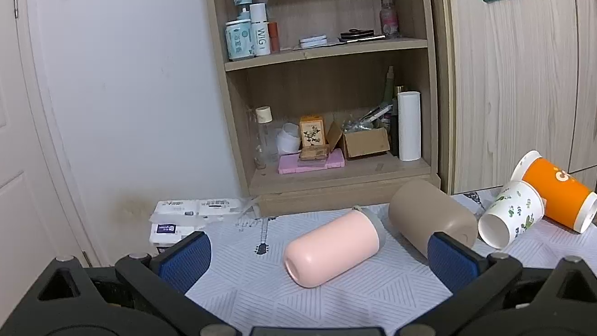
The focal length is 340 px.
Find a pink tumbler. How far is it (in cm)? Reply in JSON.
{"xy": [320, 255], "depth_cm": 36.9}
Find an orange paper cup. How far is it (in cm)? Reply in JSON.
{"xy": [573, 206], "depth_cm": 37.2}
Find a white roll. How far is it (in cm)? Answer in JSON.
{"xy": [408, 101], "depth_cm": 83.7}
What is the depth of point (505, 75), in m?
0.687
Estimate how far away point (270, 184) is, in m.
0.877
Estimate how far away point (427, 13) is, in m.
0.703
